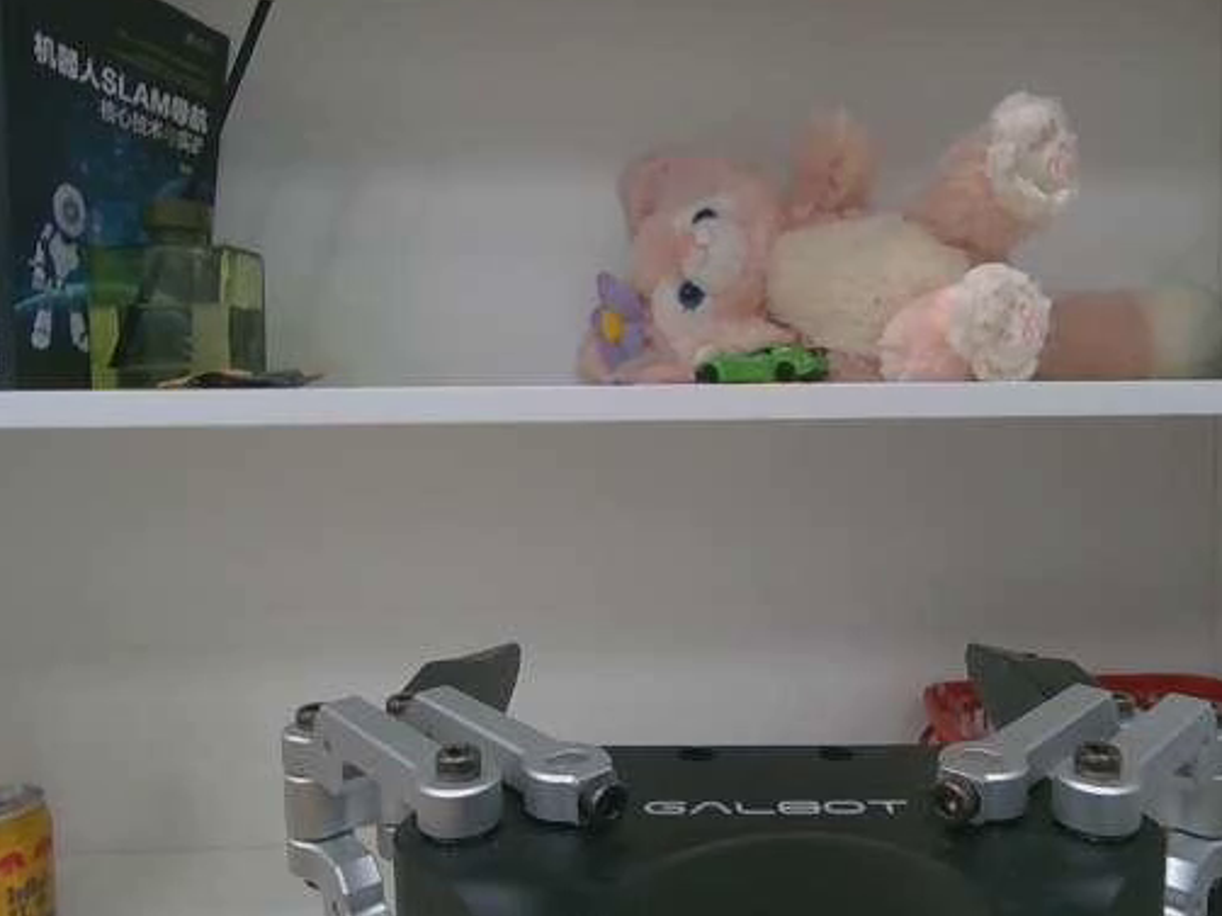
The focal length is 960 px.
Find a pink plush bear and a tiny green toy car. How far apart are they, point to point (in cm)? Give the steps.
Pink plush bear: pixel (851, 273), depth: about 60.5 cm
Tiny green toy car: pixel (764, 363), depth: about 55.7 cm
Offset in the image plane: about 8.5 cm
Depth offset = 60.5 - 55.7 = 4.8 cm
Total distance = sqrt(offset in the image plane^2 + depth offset^2) = sqrt(8.5^2 + 4.8^2) = 9.8 cm
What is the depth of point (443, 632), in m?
0.72
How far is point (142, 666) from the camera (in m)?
0.71
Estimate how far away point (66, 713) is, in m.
0.71
